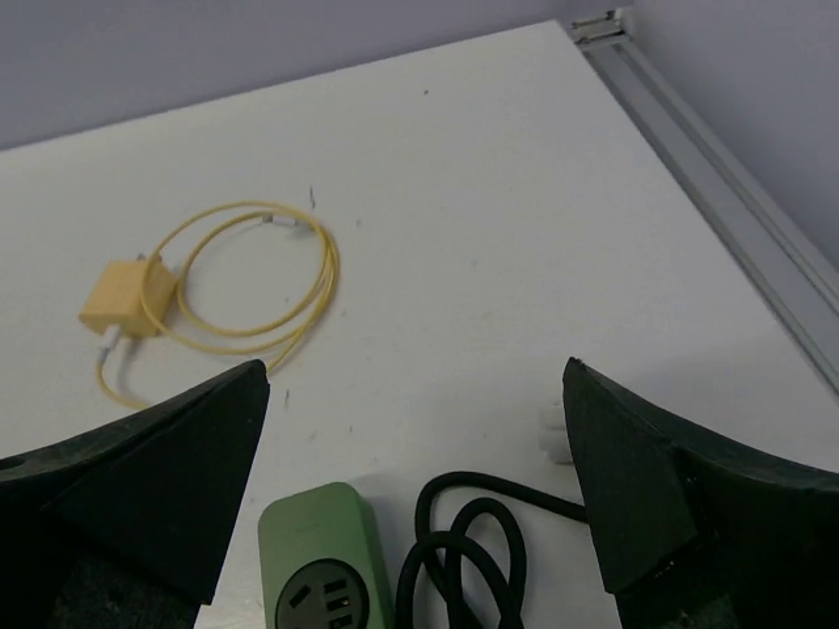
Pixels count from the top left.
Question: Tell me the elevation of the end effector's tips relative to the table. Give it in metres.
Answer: roughly 0.118m

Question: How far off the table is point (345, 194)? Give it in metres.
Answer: roughly 0.000m

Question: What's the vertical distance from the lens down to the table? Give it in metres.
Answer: roughly 0.249m

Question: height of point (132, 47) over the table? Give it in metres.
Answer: roughly 0.058m

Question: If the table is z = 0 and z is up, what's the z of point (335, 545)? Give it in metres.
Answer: roughly 0.030m

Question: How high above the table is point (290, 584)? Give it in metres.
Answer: roughly 0.030m

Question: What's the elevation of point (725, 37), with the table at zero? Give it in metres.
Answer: roughly 0.033m

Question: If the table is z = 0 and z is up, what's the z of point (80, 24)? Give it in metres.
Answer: roughly 0.083m

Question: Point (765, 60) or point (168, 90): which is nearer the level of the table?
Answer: point (168, 90)

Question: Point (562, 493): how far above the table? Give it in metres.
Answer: roughly 0.000m

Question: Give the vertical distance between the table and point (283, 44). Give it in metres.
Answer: roughly 0.032m

